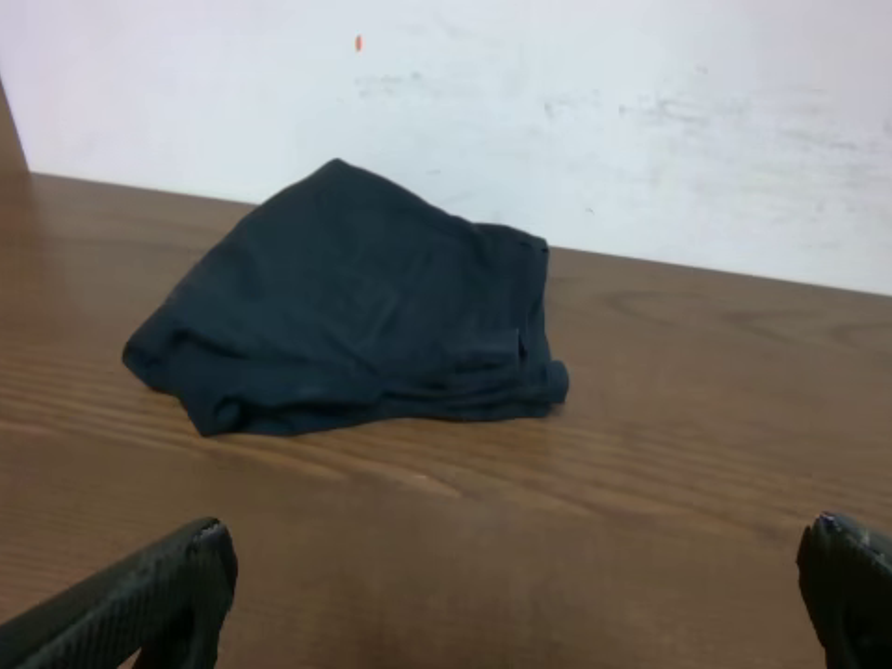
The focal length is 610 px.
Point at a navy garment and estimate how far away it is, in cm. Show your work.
Pixel: (352, 316)
Edge pixels: (160, 308), (542, 280)
Size in pixels = sqrt((542 - 160)^2 + (308 - 280)^2) = 383 px
True size: about 26.0 cm
Depth = focal length * true size / size in pixels = 610 * 26.0 / 383 = 41.4 cm
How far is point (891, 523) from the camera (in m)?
0.341
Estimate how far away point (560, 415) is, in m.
0.388
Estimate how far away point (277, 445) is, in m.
0.334
